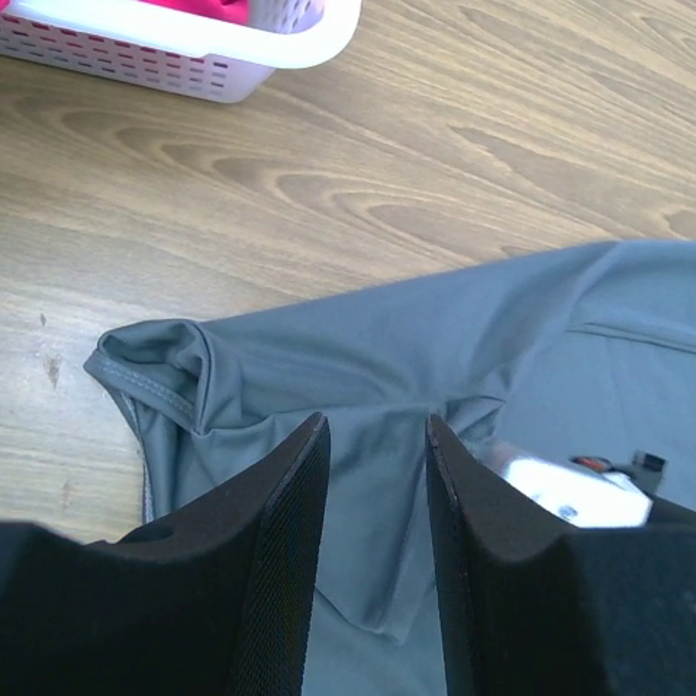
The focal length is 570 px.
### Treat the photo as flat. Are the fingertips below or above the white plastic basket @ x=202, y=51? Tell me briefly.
In the photo, the fingertips are below the white plastic basket @ x=202, y=51.

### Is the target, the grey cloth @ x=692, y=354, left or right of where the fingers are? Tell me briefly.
Hmm, right.

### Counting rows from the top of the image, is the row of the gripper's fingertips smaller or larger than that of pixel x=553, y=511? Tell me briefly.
The row number is smaller for the gripper's fingertips.

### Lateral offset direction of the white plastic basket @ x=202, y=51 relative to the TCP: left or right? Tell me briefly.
Left, no doubt.

